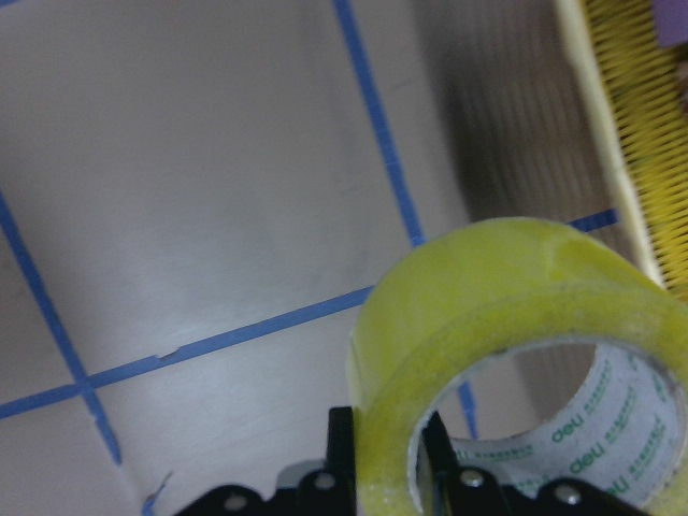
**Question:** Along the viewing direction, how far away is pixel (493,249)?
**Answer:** about 13.0 centimeters

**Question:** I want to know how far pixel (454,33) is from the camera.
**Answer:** about 28.4 centimeters

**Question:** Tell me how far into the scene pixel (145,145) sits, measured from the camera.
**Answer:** about 29.4 centimeters

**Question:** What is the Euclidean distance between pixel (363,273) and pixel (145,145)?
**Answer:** about 15.2 centimeters

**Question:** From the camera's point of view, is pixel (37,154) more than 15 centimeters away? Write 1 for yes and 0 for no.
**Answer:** 1

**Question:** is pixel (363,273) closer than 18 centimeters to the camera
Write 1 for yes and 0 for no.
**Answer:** 0

